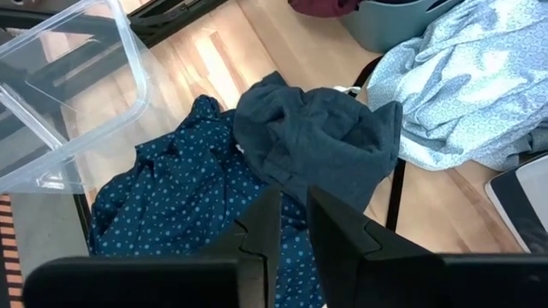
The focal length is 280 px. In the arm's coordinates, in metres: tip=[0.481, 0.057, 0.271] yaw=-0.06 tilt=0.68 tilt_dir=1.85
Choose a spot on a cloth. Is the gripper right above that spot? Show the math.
Cloth: pixel (314, 140)
Going straight down, the gripper lands at: (335, 223)
Offset right in the image: about -0.012 m
Offset up in the image: about 0.083 m
Image right, in the arm's axes = (cos(yaw), sin(yaw)) = (cos(-0.06), sin(-0.06)) = (0.998, -0.060)
Image up, in the arm's axes = (-sin(yaw), cos(yaw)) = (0.060, 0.998)
Move = offset right * image right + offset up * image up = -0.012 * (0.998, -0.060) + 0.083 * (0.060, 0.998) = (-0.007, 0.084) m
Goal = tip + move = (0.481, 0.057) + (-0.007, 0.084) = (0.474, 0.141) m
Length of the move = sqrt((-0.007)^2 + 0.084^2) = 0.084 m
Lined up (within 0.02 m)? 0.084 >= 0.02, so no
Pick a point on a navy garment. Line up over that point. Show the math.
Navy garment: pixel (168, 204)
Going straight down, the gripper lands at: (335, 223)
Offset right in the image: about -0.194 m
Offset up in the image: about 0.019 m
Image right, in the arm's axes = (cos(yaw), sin(yaw)) = (cos(-0.06), sin(-0.06)) = (0.998, -0.060)
Image up, in the arm's axes = (-sin(yaw), cos(yaw)) = (0.060, 0.998)
Move = offset right * image right + offset up * image up = -0.194 * (0.998, -0.060) + 0.019 * (0.060, 0.998) = (-0.192, 0.031) m
Goal = tip + move = (0.481, 0.057) + (-0.192, 0.031) = (0.289, 0.088) m
Length of the move = sqrt((-0.192)^2 + 0.031^2) = 0.194 m
Lined up already (within 0.02 m)? 0.194 >= 0.02, so no
